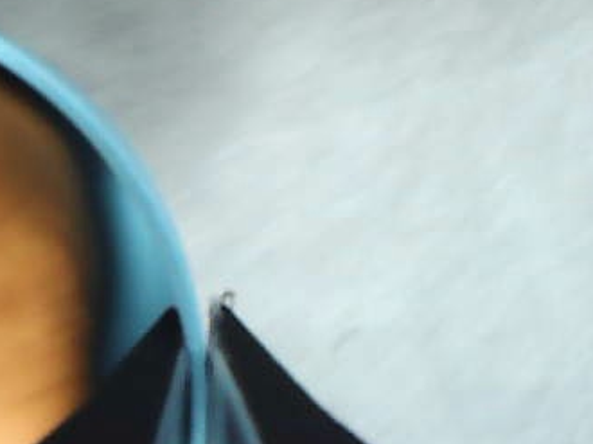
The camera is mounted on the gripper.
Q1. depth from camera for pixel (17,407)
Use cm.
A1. Approx. 12.6 centimeters

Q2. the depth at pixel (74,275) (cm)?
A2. Approx. 13.7 centimeters

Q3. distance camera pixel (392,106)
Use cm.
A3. Approx. 20.6 centimeters

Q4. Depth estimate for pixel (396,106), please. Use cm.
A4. Approx. 20.6 centimeters

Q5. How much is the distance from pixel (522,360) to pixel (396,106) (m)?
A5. Approx. 0.086 meters

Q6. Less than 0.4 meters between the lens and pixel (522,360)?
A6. Yep

